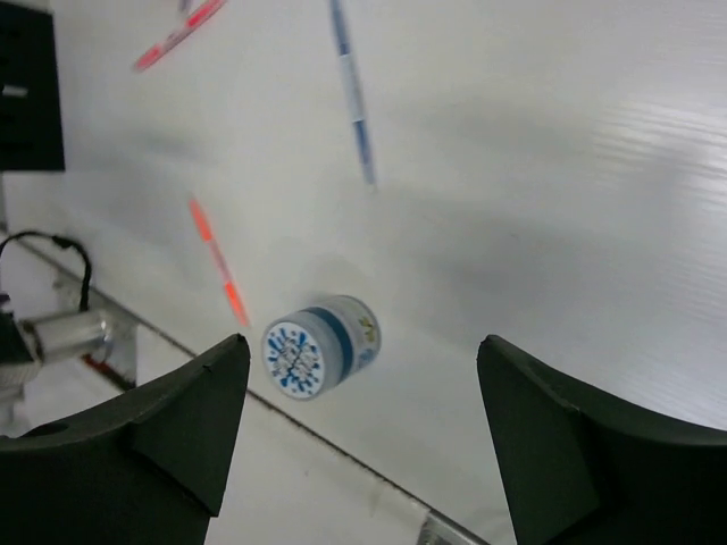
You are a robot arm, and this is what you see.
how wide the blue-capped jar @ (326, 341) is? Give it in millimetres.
60
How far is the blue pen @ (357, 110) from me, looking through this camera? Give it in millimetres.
331
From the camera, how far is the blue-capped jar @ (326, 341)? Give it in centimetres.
31.4
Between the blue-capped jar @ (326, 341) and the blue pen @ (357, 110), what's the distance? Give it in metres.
0.171
